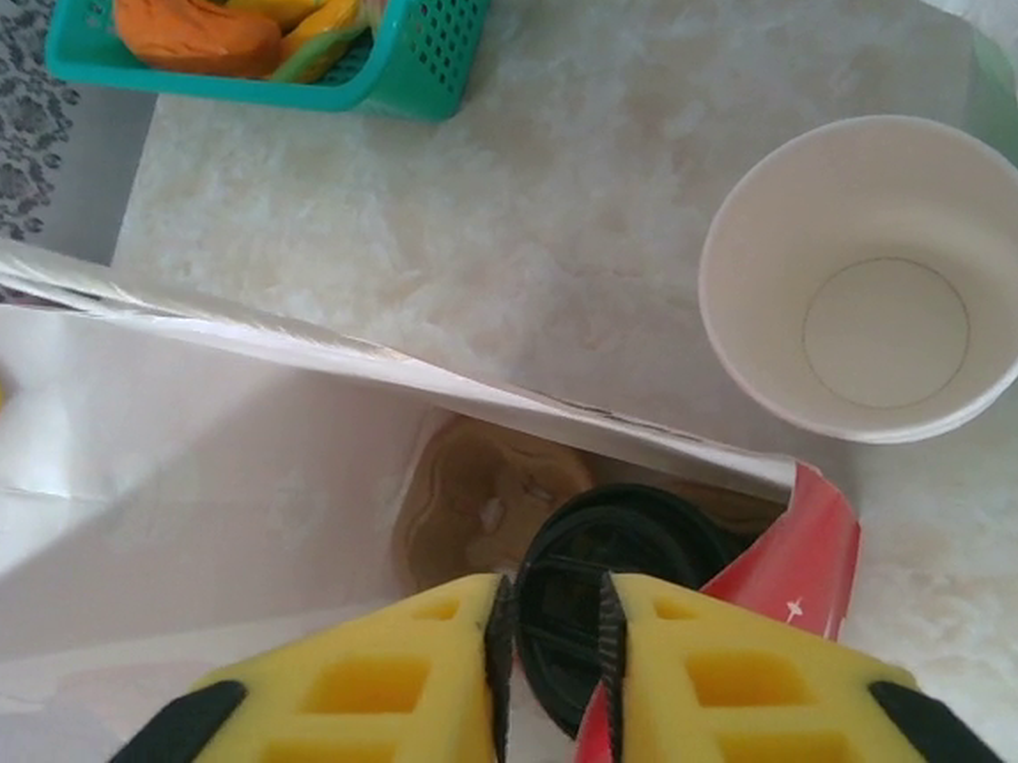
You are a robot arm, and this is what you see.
<question>What does the takeout coffee cup measure across, in centimetres?</question>
<answer>around 8.6cm</answer>
<question>Where along the depth axis is the takeout coffee cup, counting from the camera, in centimetres?</question>
<answer>around 27.8cm</answer>
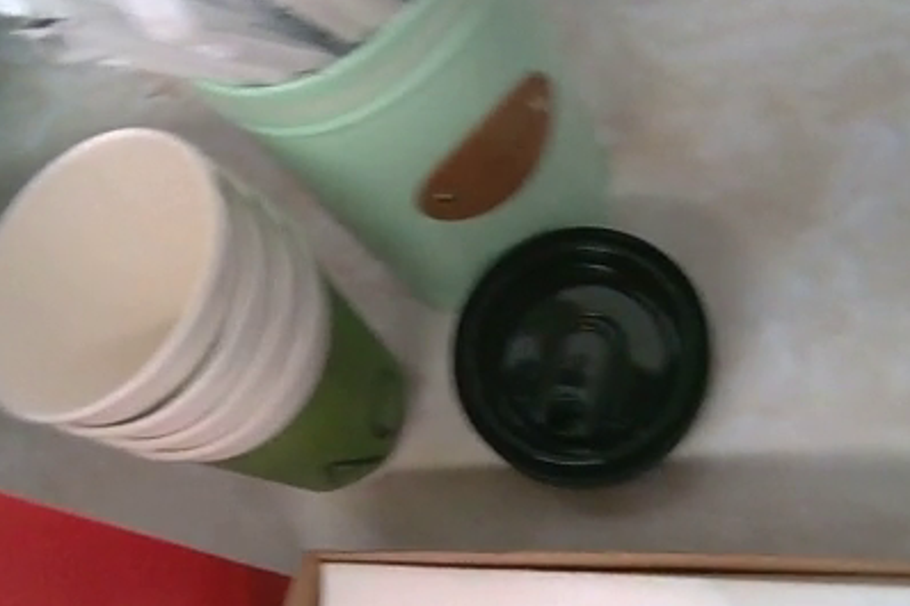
<question>What does the takeout coffee measure across, in centimetres?</question>
<answer>around 8.7cm</answer>
<question>Where along the depth axis is the takeout coffee, counting from the camera, in centimetres?</question>
<answer>around 32.5cm</answer>
